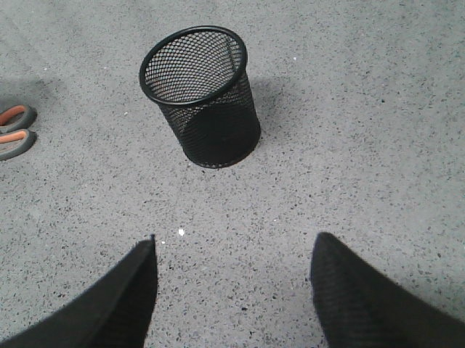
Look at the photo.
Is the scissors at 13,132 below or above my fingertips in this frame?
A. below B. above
B
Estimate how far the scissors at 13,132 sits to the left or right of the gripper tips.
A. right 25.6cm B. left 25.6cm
B
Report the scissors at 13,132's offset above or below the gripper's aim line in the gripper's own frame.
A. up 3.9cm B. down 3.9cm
B
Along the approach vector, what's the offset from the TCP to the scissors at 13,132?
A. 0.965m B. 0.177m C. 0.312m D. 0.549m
C
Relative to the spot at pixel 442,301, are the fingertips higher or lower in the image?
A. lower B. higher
B
